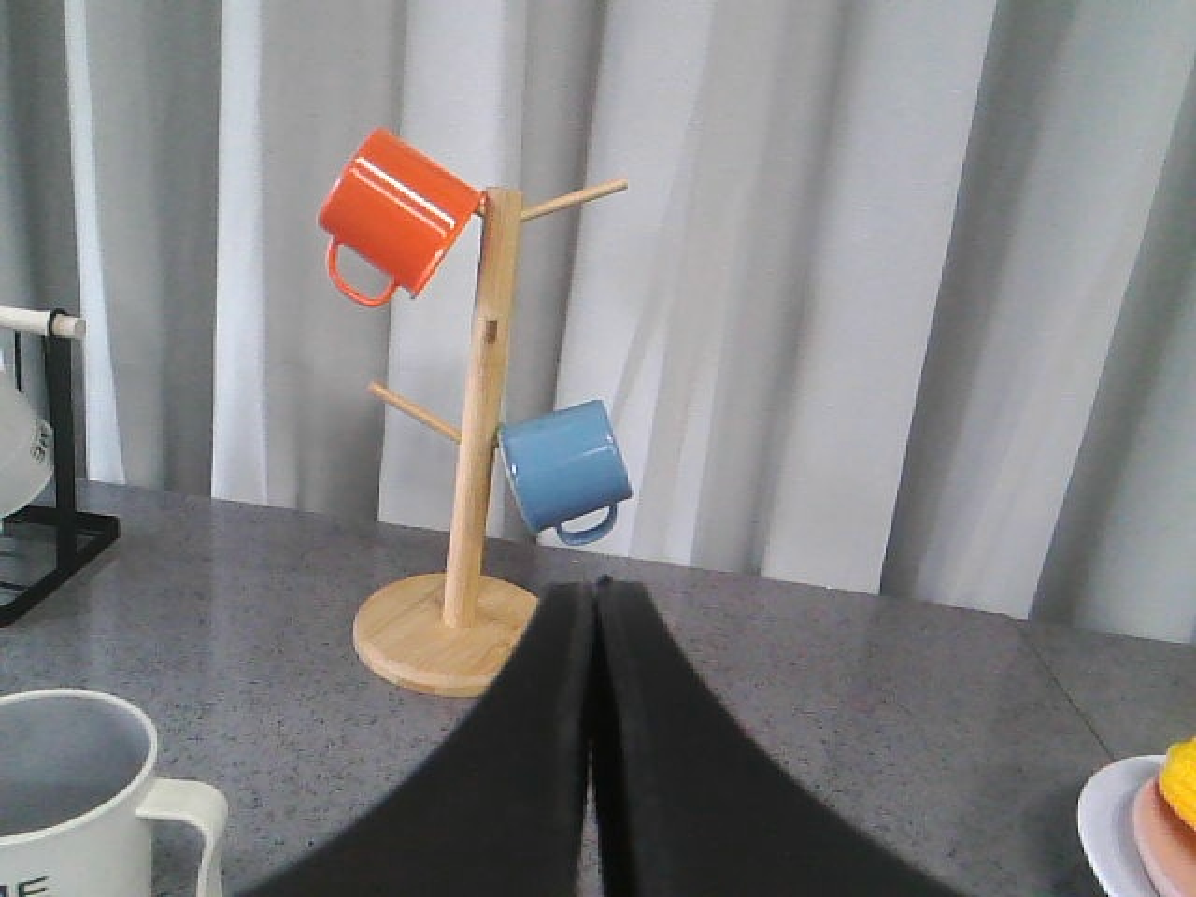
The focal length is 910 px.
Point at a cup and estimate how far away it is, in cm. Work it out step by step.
Pixel: (397, 206)
Edge pixels: (332, 189), (440, 261)
Apparent span = sqrt((440 - 332)^2 + (261 - 189)^2) = 130 px
Actual span ≈ 6.8 cm
Distance from the camera = focal length * actual span / apparent span = 910 * 6.8 / 130 = 47.6 cm
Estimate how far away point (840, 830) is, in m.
0.065
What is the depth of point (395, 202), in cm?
50.1
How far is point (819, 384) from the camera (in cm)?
68.3
